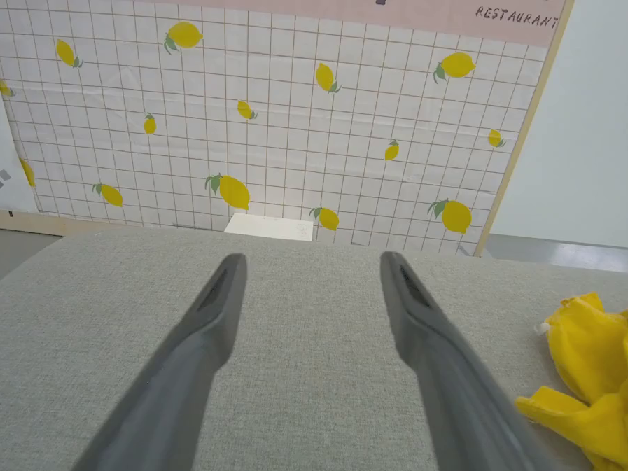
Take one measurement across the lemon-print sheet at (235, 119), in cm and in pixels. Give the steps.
True size ~ 122.5 cm
Edges: (6, 105), (518, 137)
Size in the image = sqrt((518 - 6)**2 + (137 - 105)**2) = 513 px
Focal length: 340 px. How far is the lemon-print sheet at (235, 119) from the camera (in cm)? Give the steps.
Distance from the camera = focal length * true size / size in the image = 340 * 122.5 / 513 = 81.2 cm
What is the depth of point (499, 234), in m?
1.094
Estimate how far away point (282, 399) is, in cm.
21.1
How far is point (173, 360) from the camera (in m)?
0.068
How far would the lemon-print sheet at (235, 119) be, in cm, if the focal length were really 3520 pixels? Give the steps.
Distance from the camera = focal length * true size / size in the image = 3520 * 122.5 / 513 = 840.5 cm
